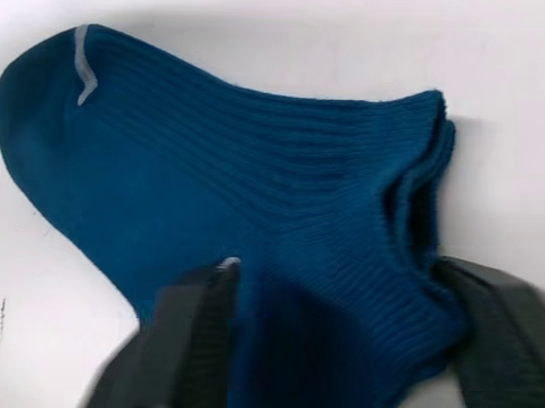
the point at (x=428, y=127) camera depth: 10.5 cm
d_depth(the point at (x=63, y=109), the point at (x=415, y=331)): 11.7 cm
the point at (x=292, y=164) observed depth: 12.5 cm
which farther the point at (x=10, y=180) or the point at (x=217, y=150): The point at (x=10, y=180)
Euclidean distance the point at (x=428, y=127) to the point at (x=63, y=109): 16.1 cm
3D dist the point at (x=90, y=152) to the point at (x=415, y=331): 14.8 cm
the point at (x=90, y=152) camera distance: 18.4 cm
